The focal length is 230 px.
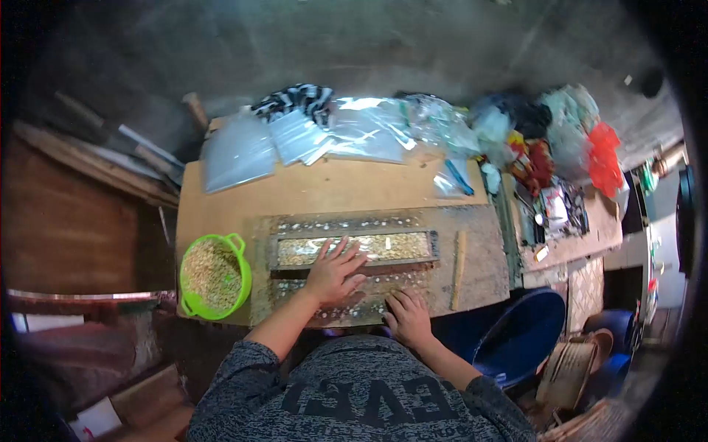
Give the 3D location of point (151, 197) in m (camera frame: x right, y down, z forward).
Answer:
(-1.196, -0.142, 0.995)

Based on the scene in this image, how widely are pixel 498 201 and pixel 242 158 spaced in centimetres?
87.4

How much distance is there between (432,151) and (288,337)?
2.132 feet

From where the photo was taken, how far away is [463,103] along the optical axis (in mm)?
692

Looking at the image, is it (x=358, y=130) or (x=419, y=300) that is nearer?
(x=419, y=300)

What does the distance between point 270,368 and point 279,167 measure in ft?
1.757

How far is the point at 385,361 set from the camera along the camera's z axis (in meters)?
0.328

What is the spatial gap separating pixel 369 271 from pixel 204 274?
0.450 meters

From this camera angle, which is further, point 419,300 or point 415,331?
point 419,300

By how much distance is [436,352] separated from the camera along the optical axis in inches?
15.76

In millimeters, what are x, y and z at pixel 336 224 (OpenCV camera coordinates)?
(-27, 11, 596)

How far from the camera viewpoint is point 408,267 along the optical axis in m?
0.560

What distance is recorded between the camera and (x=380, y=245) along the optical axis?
21.26 inches

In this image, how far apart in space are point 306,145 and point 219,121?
14.93 inches

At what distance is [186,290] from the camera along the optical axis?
0.462m

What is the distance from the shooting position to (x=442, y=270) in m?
0.563

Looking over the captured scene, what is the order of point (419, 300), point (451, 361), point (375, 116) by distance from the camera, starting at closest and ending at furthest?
point (451, 361) < point (419, 300) < point (375, 116)

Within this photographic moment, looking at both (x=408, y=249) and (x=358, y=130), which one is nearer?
(x=408, y=249)

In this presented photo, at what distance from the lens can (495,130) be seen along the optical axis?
62.1 cm

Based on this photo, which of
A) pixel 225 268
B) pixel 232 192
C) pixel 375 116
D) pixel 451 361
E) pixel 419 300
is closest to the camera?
pixel 451 361

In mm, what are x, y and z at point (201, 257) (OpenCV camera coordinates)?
(-391, 100, 515)

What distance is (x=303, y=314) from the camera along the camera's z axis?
0.414 metres

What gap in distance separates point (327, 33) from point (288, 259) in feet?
1.951
